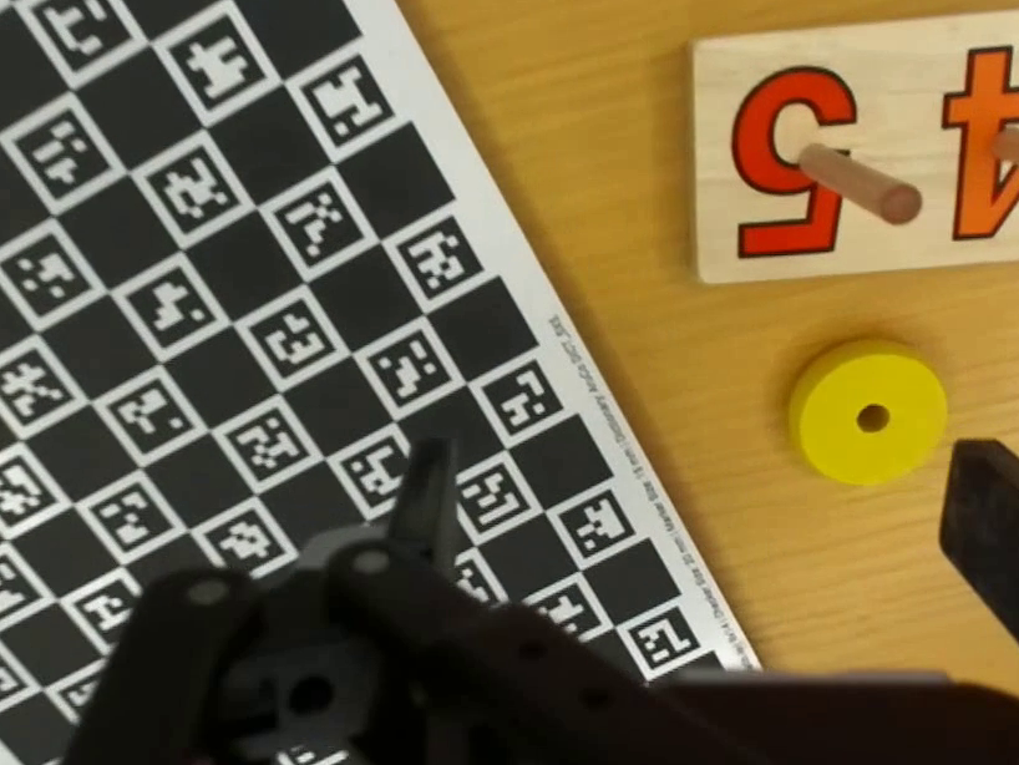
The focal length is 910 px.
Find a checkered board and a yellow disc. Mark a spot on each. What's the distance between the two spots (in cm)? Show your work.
Checkered board: pixel (137, 278), depth ≈ 20.8 cm
Yellow disc: pixel (868, 405), depth ≈ 22.6 cm
Gap in the image plane ≈ 17.5 cm
Depth gap = 22.6 − 20.8 = 1.8 cm
Distance = √(gap in the image plane² + depth gap²) = √(17.5² + 1.8²) = 17.6 cm
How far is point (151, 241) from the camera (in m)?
0.205
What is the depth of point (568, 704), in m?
0.084
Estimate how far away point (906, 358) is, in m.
0.216
